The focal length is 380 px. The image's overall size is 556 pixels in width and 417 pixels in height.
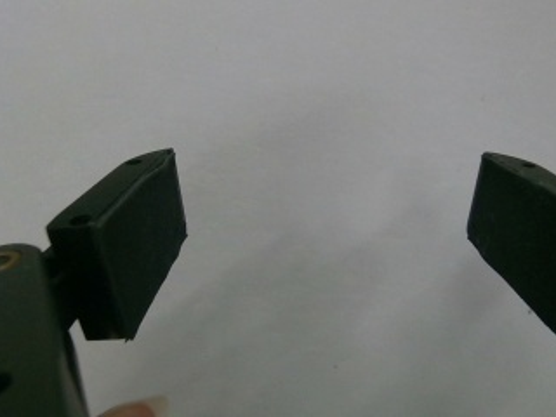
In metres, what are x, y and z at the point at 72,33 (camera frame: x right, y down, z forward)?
(-0.101, -0.086, 0.193)

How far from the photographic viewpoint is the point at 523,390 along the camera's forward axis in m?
0.103

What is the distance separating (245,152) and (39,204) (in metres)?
0.080

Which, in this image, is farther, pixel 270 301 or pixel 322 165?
pixel 322 165

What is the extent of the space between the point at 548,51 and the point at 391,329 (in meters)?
0.145

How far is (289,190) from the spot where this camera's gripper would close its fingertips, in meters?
0.035

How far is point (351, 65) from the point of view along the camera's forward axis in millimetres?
166

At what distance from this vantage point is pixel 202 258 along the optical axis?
0.132 meters

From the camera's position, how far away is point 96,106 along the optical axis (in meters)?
0.169

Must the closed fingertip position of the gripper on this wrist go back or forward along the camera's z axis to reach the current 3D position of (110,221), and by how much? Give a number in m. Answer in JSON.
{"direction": "back", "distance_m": 0.034}

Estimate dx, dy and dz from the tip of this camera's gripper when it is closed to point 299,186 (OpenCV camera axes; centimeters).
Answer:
(-0.4, -0.4, 3.4)

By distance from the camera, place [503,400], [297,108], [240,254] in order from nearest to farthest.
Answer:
[503,400] < [240,254] < [297,108]

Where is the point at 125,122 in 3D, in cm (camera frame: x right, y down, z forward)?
(-6.4, -3.6, 16.4)

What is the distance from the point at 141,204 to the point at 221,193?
61mm

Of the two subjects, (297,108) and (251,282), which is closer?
(251,282)

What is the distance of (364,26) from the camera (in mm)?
177

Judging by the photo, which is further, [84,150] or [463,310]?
[84,150]

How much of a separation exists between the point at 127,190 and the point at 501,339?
112mm

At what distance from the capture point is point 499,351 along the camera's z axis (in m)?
0.108

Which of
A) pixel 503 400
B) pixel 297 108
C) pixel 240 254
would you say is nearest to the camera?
pixel 503 400

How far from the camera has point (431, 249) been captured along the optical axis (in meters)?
0.125

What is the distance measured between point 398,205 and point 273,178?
4.8 centimetres

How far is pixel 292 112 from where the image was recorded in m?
0.158

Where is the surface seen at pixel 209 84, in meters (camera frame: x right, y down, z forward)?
(-0.030, -0.055, 0.169)

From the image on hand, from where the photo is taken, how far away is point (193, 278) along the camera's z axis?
12.9 centimetres

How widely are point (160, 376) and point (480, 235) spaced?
0.101m

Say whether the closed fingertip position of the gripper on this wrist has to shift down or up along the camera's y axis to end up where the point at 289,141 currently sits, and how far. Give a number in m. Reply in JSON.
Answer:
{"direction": "up", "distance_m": 0.022}
